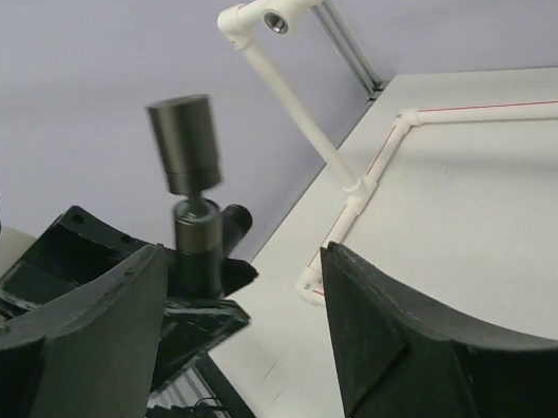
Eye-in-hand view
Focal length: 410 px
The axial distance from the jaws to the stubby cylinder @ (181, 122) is 2.1 inches.
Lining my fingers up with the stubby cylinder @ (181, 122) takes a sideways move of 1.0 inches left.
